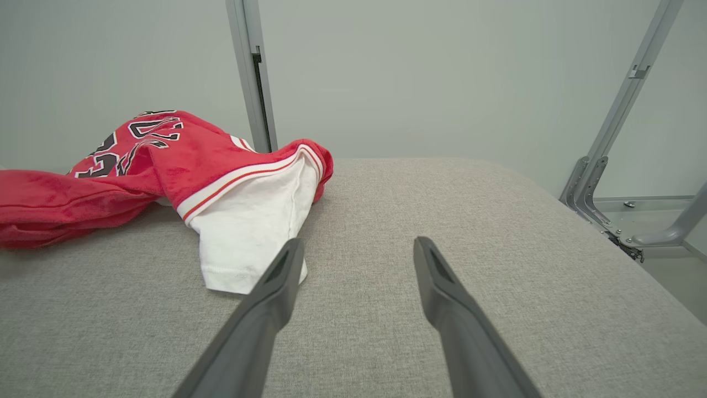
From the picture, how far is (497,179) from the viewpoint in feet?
1.347

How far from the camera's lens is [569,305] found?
0.209 m

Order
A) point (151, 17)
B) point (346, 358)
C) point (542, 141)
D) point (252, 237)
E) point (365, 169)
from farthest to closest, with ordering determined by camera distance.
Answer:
point (542, 141), point (151, 17), point (365, 169), point (252, 237), point (346, 358)

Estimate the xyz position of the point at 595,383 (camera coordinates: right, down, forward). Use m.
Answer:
(0.150, 0.114, 0.157)

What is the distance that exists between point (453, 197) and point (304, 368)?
10.31 inches

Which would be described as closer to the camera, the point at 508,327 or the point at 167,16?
the point at 508,327

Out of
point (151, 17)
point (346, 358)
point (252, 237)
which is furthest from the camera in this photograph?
point (151, 17)

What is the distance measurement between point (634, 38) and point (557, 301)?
0.886 metres

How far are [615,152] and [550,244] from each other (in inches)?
35.33

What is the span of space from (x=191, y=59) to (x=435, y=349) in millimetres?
753

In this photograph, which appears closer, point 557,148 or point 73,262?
point 73,262

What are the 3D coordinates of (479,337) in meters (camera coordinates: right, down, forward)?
(0.030, 0.032, 0.062)

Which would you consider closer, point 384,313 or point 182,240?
point 384,313

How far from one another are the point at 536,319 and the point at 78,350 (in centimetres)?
31.0

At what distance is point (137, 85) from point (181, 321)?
2.337 feet

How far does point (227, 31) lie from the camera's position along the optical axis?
60.8 cm

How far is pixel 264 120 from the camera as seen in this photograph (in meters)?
0.740

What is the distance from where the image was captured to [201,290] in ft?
0.667

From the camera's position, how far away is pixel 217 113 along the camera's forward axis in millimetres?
704

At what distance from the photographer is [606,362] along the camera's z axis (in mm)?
168

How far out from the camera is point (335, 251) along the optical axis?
24.5 cm

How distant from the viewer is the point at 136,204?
9.75 inches

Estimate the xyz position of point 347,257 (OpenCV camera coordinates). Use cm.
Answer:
(-0.2, 5.2, 23.9)
